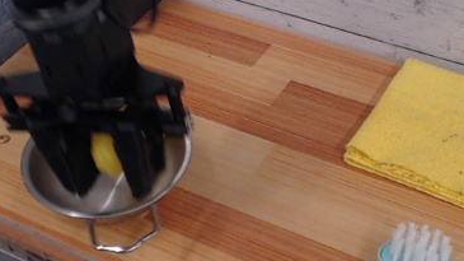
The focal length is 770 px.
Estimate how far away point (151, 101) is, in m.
0.386
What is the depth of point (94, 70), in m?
0.364
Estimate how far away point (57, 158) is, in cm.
39.9
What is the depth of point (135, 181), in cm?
39.7
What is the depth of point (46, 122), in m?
0.389
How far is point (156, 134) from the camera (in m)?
0.383
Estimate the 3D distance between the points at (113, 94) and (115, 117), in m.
0.020
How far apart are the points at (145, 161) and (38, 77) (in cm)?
7.0
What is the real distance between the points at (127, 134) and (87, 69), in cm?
3.7
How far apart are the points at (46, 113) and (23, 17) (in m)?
0.061
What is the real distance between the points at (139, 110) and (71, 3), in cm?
6.1
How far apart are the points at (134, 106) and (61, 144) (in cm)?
4.8
